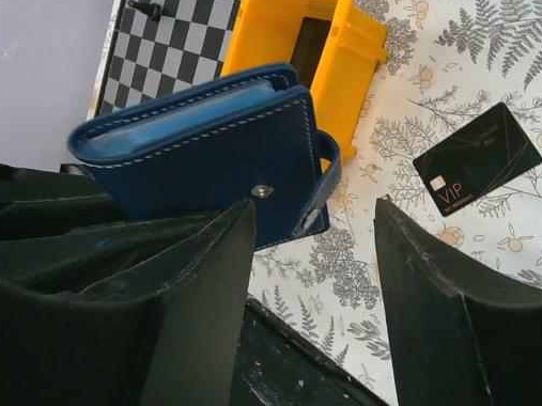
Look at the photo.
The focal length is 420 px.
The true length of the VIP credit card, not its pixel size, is 3.3 inches.
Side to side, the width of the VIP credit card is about 2.0 inches.
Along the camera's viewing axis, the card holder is 5.4 inches out.
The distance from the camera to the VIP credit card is 12.4 inches.
